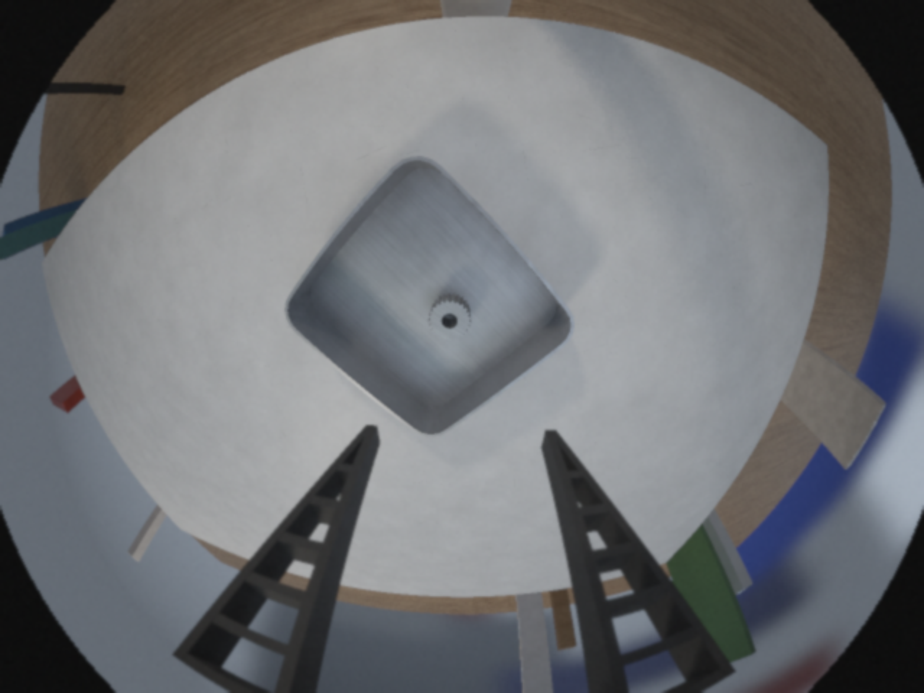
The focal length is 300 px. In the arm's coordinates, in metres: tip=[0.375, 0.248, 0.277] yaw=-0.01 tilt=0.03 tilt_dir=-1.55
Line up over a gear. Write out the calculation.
Gear: at (449, 324)
Where the gripper would land: (464, 294)
Error right in the picture ≈ -0.013 m
Error up in the picture ≈ -0.025 m
Picture right, in the arm's axes = (cos(yaw), sin(yaw)) = (cos(-0.01), sin(-0.01)) = (1.000, -0.010)
Picture up, in the arm's axes = (-sin(yaw), cos(yaw)) = (0.010, 1.000)
Move = error right × picture right + error up × picture up = -0.013 × (1.000, -0.010) + (-0.025) × (0.010, 1.000) = (-0.013, -0.025) m
Target = tip + move = (0.375, 0.248) + (-0.013, -0.025) = (0.362, 0.223) m
Distance to move = √((-0.013)² + (-0.025)²) = 0.028 m
Lined up already (within 0.02 m)? 0.028 ≥ 0.02, so no
